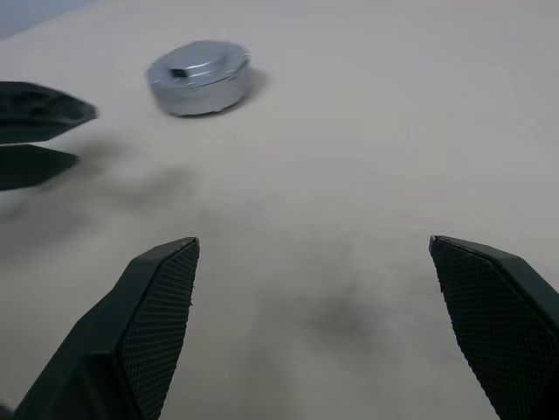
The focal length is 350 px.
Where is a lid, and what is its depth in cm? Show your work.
Location: (199, 77)
Edges: (149, 86), (250, 69)
Apparent size = sqrt((250 - 149)^2 + (86 - 69)^2) = 102 px
Physical size ≈ 8.5 cm
Distance from the camera = focal length * physical size / apparent size = 350 * 8.5 / 102 = 29.2 cm
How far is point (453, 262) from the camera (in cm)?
9.0
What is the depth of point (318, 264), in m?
0.171
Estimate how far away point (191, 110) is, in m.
0.286
